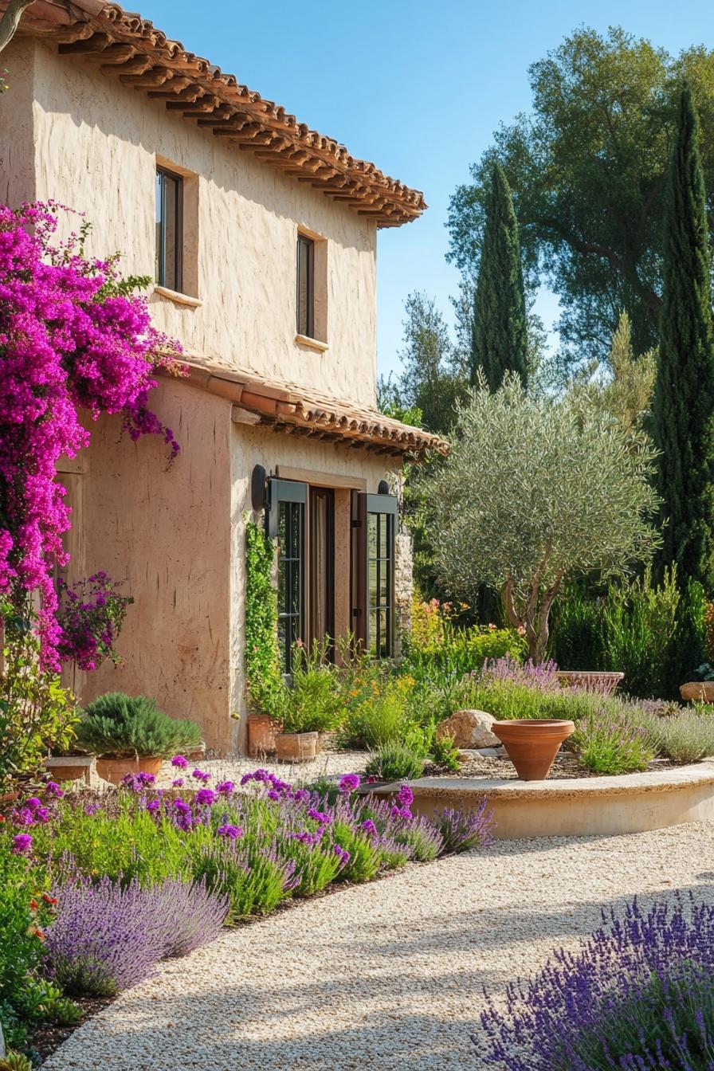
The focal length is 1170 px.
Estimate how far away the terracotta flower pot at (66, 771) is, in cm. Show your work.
Opposite edges: (45, 768), (92, 769)
Real span ≈ 33.2 cm
Apparent span = √((92 − 45)² + (769 − 768)²) = 47 px
Depth = focal length × real span / apparent span = 1170 × 33.2 / 47 = 826.5 cm
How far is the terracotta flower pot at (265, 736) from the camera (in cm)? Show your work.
Opposite edges: (263, 714), (263, 758)
Real span ≈ 38.0 cm
Apparent span = 758 − 714 = 44 px
Depth = focal length × real span / apparent span = 1170 × 38.0 / 44 = 1010.5 cm
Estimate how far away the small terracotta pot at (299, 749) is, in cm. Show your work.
Opposite edges: (275, 747), (317, 747)
Real span ≈ 36.0 cm
Apparent span = 317 − 275 = 42 px
Depth = focal length × real span / apparent span = 1170 × 36.0 / 42 = 1002.9 cm
